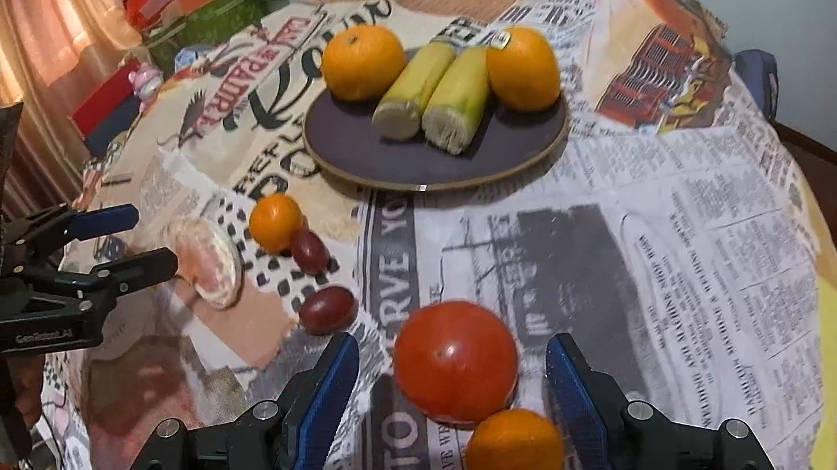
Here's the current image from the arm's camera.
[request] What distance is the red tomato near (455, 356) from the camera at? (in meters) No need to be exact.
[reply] ~0.12m
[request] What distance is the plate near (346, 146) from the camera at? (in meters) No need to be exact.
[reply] ~0.23m
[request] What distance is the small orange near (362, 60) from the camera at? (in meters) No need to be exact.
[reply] ~0.23m
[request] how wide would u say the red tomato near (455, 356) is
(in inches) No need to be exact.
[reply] ~2in
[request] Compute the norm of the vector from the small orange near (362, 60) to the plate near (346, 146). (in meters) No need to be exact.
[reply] ~0.07m
